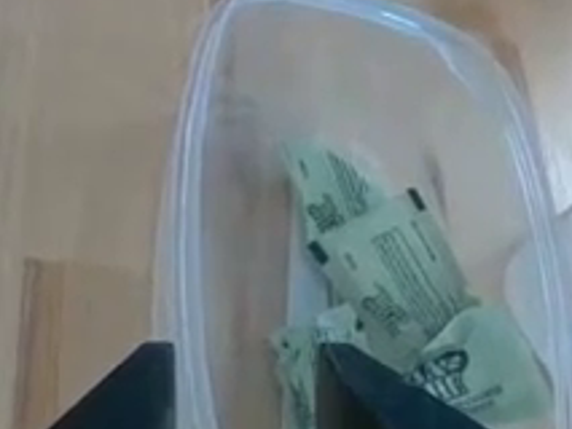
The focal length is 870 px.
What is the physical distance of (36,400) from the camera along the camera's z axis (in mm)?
198

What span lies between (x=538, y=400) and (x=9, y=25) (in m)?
0.17

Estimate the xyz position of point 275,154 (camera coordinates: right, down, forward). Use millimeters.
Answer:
(-4, -18, 261)

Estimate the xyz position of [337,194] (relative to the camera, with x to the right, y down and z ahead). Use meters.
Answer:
(0.014, -0.006, 0.259)

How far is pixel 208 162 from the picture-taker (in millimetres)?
249

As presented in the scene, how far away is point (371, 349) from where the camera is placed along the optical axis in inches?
8.96

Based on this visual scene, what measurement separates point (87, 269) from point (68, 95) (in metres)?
0.05

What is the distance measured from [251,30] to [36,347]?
127mm

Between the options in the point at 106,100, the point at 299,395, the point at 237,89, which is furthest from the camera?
the point at 237,89

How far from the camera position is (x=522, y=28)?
341 mm

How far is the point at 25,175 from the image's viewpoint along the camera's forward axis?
0.730 ft

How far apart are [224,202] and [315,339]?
49 mm

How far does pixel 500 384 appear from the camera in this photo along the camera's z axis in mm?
211

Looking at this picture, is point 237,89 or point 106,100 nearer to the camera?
point 106,100

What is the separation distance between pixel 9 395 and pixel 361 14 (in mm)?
134

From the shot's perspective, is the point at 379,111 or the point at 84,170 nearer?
the point at 84,170

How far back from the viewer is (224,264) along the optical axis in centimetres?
23.6

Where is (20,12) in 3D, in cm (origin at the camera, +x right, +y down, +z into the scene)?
(-7.6, -5.8, 24.4)

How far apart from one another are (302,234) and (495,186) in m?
0.08

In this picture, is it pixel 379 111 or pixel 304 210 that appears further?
pixel 379 111

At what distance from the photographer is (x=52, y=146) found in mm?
230

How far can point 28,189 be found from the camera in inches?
8.70

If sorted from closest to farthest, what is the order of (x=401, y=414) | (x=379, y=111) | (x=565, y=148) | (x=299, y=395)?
(x=401, y=414) < (x=299, y=395) < (x=379, y=111) < (x=565, y=148)
